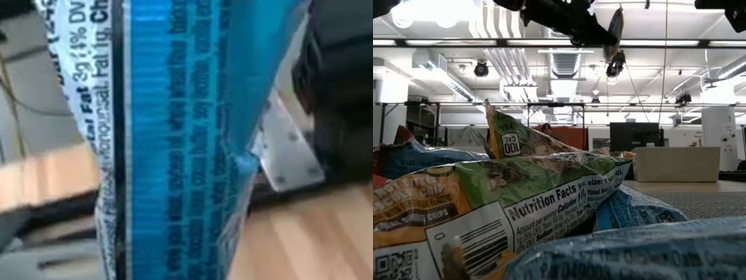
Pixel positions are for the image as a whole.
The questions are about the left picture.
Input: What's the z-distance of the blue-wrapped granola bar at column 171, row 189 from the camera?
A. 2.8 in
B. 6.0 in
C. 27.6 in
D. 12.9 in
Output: A. 2.8 in
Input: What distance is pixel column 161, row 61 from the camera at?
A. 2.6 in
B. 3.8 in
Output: A. 2.6 in
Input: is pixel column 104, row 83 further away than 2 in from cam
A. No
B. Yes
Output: B. Yes
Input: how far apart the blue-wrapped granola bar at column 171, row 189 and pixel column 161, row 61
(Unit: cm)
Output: 1.6 cm
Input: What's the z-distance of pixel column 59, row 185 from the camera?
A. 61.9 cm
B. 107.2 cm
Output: A. 61.9 cm
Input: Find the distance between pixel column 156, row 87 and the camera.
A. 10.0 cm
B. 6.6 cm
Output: B. 6.6 cm
